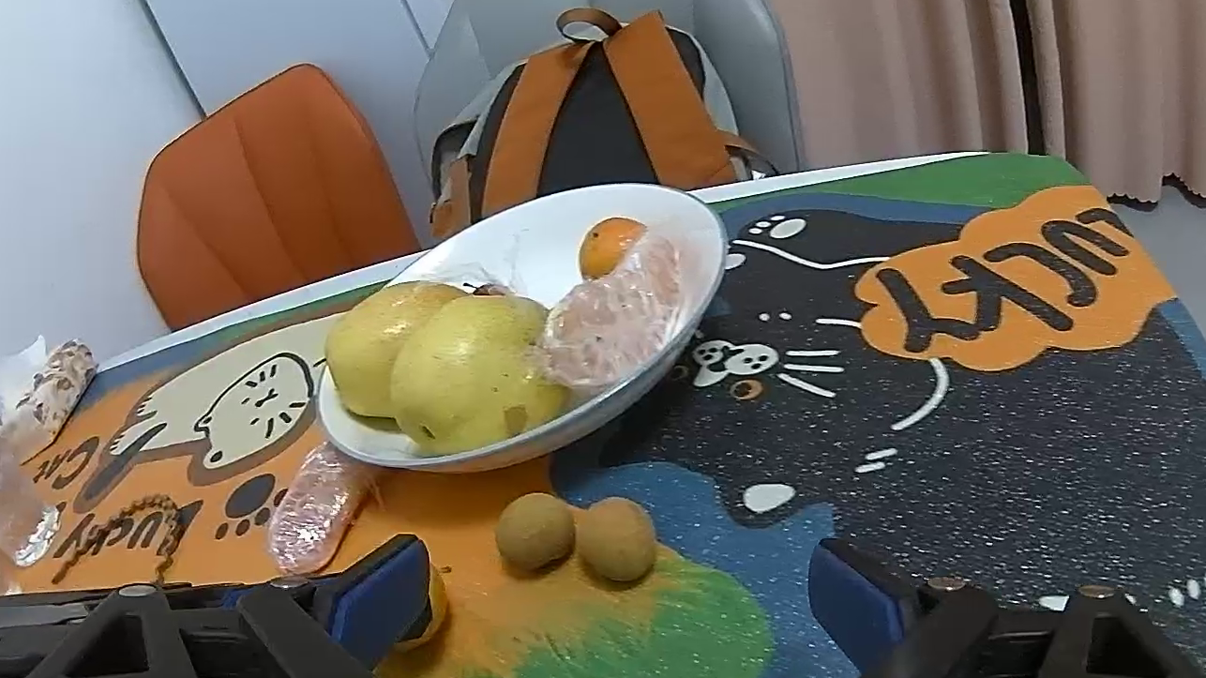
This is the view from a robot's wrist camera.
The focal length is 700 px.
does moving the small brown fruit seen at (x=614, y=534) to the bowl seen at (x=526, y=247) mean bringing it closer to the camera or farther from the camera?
farther
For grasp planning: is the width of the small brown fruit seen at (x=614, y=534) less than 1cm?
nope
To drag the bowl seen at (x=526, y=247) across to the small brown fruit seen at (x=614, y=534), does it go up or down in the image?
down
